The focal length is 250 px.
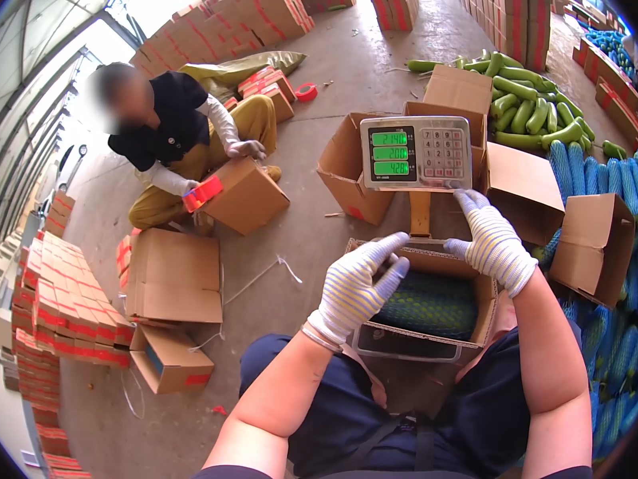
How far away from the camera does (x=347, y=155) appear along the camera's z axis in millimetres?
710

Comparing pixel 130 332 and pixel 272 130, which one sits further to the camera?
pixel 130 332

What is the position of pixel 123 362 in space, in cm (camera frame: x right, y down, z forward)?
(-105.9, 69.0, 89.1)

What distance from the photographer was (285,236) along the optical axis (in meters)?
0.904

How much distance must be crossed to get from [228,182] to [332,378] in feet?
2.199

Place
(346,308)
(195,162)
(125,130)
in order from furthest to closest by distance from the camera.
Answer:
(195,162)
(125,130)
(346,308)

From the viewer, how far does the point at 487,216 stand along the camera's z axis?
25.9 cm

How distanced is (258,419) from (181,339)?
2.563 ft

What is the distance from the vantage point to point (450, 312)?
1.306 ft

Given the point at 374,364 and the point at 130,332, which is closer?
the point at 374,364

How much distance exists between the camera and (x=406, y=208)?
30.49 inches

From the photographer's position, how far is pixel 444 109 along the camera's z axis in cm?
56.8

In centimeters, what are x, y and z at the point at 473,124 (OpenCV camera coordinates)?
(46.1, -33.1, 55.9)

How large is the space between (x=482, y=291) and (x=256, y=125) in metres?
0.854

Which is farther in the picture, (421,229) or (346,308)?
(421,229)

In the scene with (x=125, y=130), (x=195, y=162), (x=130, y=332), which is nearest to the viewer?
(x=125, y=130)

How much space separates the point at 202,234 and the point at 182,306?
14.63 inches

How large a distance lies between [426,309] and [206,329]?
0.817 meters

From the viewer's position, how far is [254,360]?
33.5 centimetres

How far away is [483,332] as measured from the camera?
1.025 feet

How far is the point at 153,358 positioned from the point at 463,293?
3.490ft

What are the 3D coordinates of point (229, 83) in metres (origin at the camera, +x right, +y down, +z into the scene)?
(-0.517, -0.915, 1.154)

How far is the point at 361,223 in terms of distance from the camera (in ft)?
2.679
